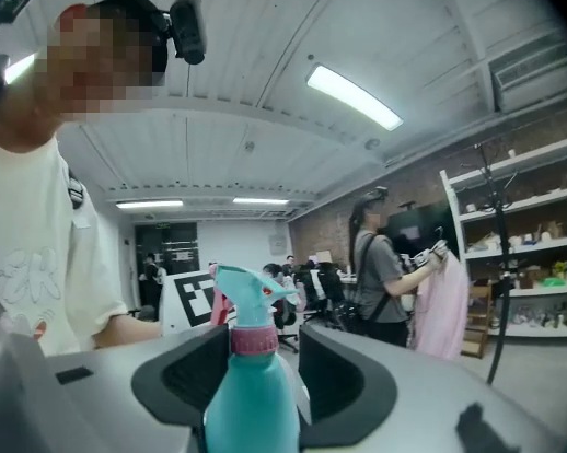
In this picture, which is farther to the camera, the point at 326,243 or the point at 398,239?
the point at 326,243

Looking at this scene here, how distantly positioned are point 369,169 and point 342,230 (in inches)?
57.98

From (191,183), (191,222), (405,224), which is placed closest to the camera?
(405,224)

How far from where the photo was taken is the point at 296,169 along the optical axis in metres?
3.256

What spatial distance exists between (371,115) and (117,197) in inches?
172.74

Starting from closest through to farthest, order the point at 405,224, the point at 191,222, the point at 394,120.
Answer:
the point at 394,120 → the point at 405,224 → the point at 191,222

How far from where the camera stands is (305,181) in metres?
3.756

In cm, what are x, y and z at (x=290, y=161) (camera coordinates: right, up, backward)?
(14.4, 119.8, -298.8)

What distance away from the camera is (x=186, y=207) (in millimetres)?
3646

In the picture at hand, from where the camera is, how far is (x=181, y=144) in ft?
6.685

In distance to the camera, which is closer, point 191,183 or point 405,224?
point 405,224

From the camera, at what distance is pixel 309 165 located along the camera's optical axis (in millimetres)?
3185

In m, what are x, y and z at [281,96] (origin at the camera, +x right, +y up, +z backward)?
(0.018, 1.515, -1.704)

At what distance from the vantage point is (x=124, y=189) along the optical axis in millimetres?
2466

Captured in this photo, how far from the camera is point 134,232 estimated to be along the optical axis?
11.275 ft

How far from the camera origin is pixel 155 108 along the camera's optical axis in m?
1.260

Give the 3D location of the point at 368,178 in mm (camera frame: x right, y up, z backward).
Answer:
(1739, 992, -3241)

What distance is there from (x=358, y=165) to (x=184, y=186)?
3613 millimetres

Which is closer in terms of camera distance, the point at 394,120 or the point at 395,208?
the point at 394,120

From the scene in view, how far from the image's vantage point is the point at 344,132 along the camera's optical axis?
236.9 centimetres

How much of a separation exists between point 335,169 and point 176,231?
13.814ft

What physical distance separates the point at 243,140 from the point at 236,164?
2.033ft

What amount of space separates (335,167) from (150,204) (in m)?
4.026
